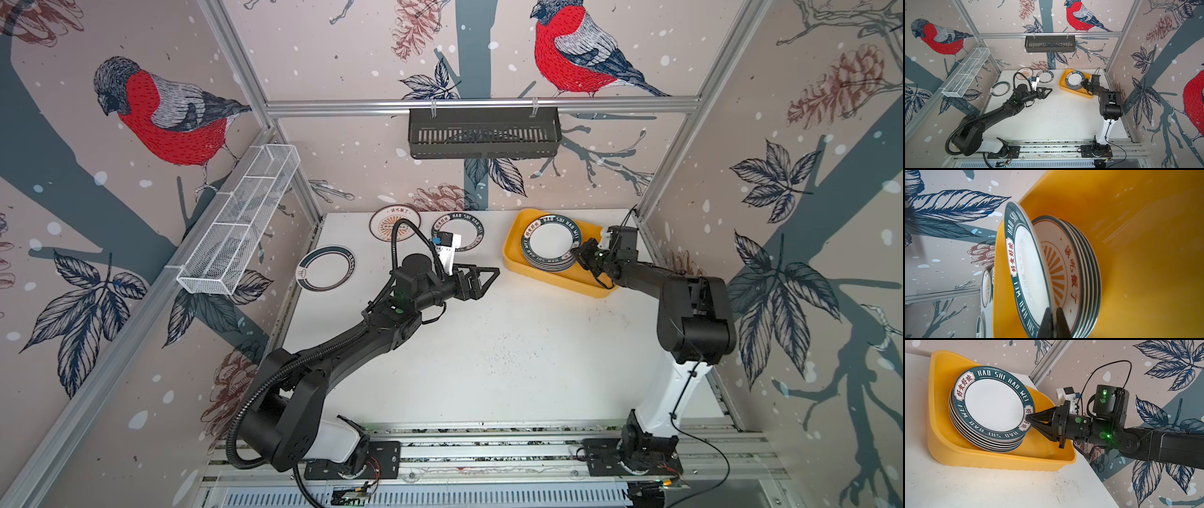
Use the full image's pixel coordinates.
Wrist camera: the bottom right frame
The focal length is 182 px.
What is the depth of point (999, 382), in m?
0.454
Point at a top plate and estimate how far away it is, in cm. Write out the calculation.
Location: (993, 403)
Opposite edges: (953, 389), (1026, 414)
Span in pixels = √((1026 - 953)² + (414 - 389)²) = 77 px
True span ≈ 16.6 cm
Depth = focal length × true span / span in pixels = 182 × 16.6 / 77 = 39.2 cm
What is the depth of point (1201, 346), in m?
0.513
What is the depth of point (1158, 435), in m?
0.331
